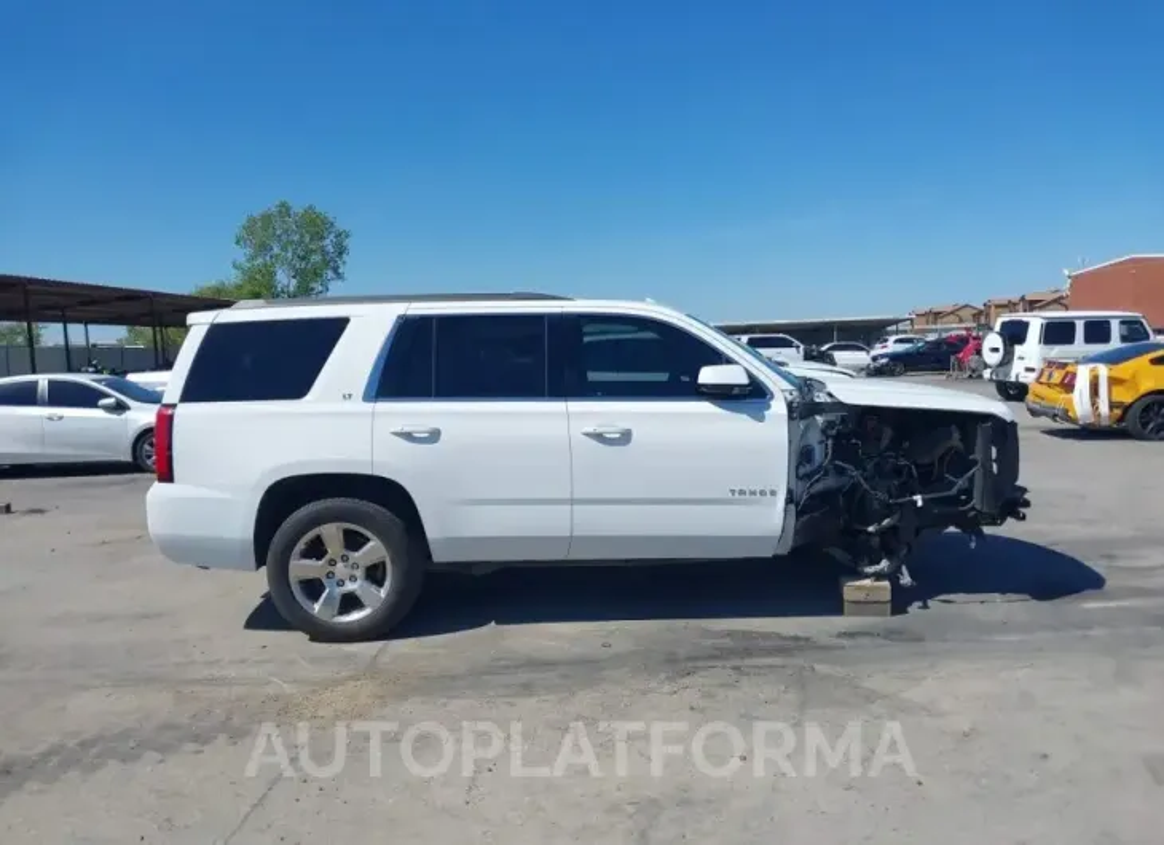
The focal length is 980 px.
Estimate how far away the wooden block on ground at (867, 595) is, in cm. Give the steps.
Endpoints: (842, 597), (892, 597)
Physical size ≈ 31.0 cm
Apparent size = 892 - 842 = 50 px
Distance = focal length · physical size / apparent size = 980 · 31.0 / 50 = 607.6 cm
